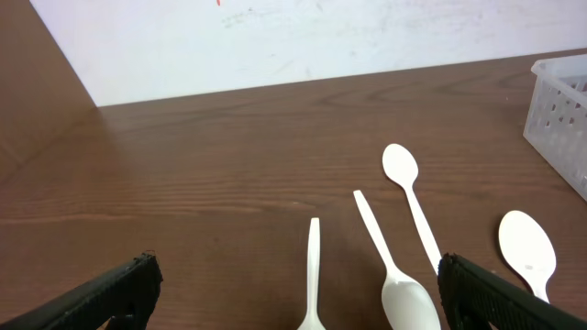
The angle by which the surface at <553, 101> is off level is 80°.
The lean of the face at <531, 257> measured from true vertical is 82°.
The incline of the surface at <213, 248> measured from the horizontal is 0°.
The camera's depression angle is 38°.
